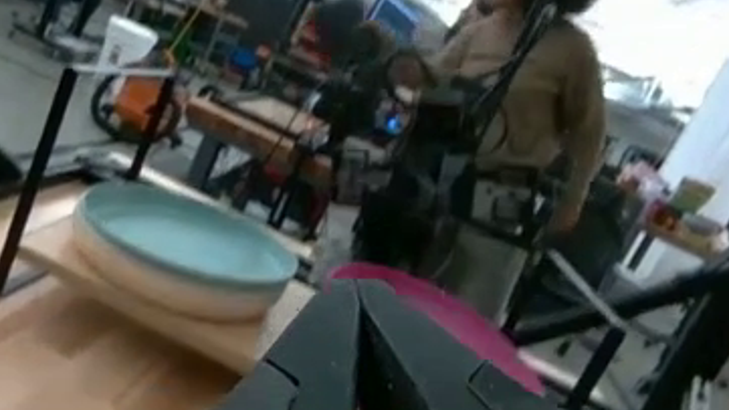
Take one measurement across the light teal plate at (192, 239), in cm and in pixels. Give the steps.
Real size ≈ 18.7 cm
Opposite edges: (81, 201), (294, 272)
Apparent size = sqrt((294 - 81)^2 + (272 - 201)^2) = 225 px
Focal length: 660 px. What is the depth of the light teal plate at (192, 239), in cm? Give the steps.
Depth = focal length * real size / apparent size = 660 * 18.7 / 225 = 54.9 cm
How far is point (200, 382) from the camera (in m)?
0.496
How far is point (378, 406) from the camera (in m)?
0.085
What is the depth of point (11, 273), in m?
0.523
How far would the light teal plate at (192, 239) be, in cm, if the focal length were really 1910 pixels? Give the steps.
Depth = focal length * real size / apparent size = 1910 * 18.7 / 225 = 158.7 cm
